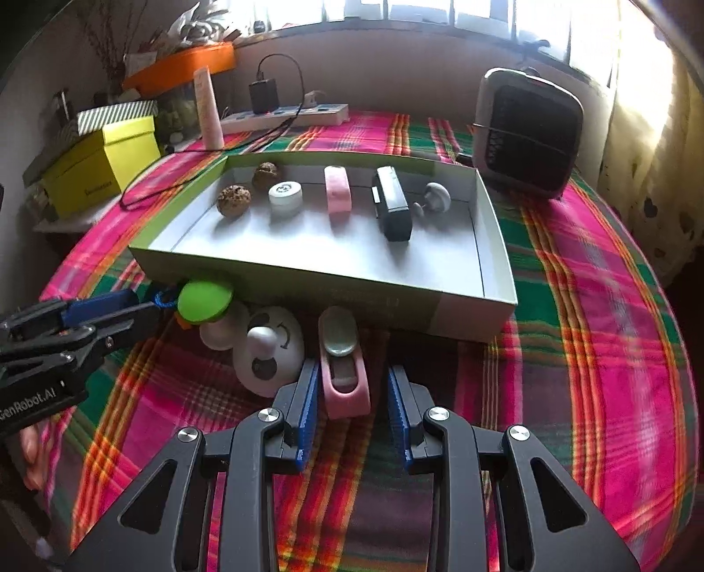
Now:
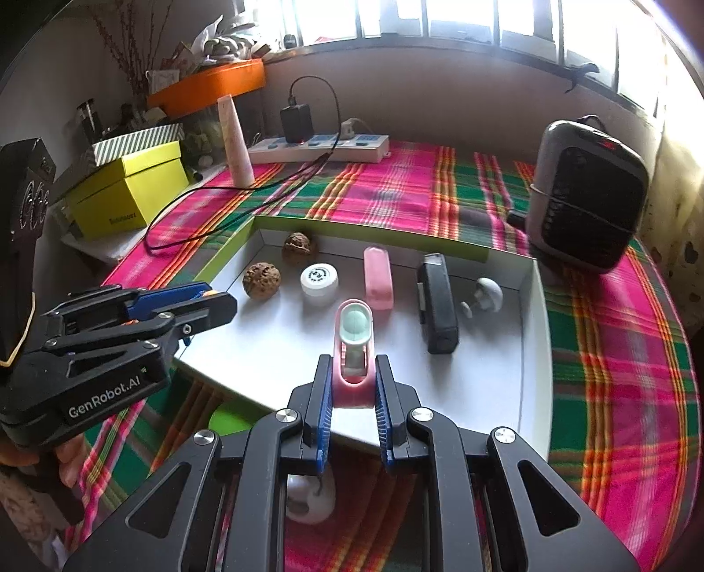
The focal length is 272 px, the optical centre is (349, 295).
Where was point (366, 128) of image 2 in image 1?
[327, 99]
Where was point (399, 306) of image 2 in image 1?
[357, 211]
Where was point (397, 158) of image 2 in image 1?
[356, 122]
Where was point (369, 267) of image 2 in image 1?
[329, 178]
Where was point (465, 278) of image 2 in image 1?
[418, 194]
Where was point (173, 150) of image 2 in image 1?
[148, 124]
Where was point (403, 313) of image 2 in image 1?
[361, 216]
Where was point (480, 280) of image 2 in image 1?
[428, 185]
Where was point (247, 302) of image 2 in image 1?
[219, 222]
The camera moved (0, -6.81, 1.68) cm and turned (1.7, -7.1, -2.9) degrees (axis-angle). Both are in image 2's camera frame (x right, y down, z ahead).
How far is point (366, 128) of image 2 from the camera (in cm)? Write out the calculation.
Match in image 1: (327, 99)
Lens distortion: too large to triangulate
Depth by eye ~ 43.7 cm
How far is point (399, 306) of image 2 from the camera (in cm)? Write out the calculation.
Match in image 1: (357, 211)
Lens distortion: small
Corrected for the turn = (357, 211) rotated by (-1.7, 7.1, 2.9) degrees = (395, 220)
Shift in y = 220 - 306 = -86 px
Pixels from centre = 220 - 295 = -75 px
Depth = (focal length * move down - pixels from centre * move ahead) / shift = (272 * (-6.81) - (-75) * 1.68) / (-86) = (-1852.32 - (-126)) / (-86) = -1726.32 / (-86) = 20.1 cm
